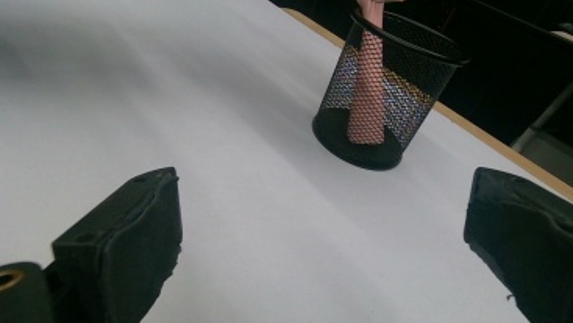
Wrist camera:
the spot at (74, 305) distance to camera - 6cm
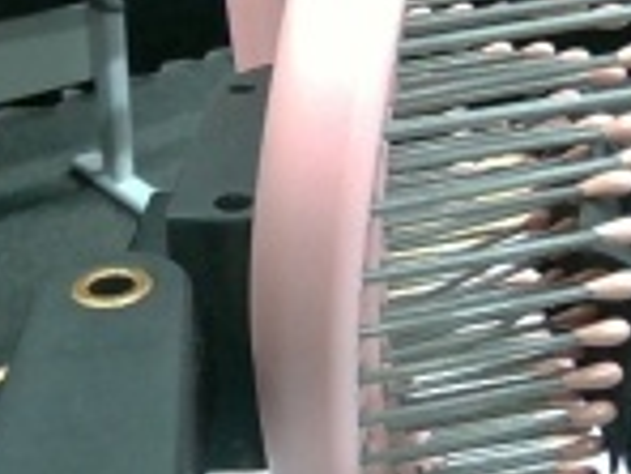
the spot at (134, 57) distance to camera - 236cm
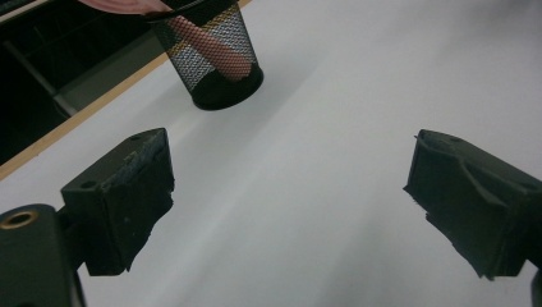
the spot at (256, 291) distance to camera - 15cm
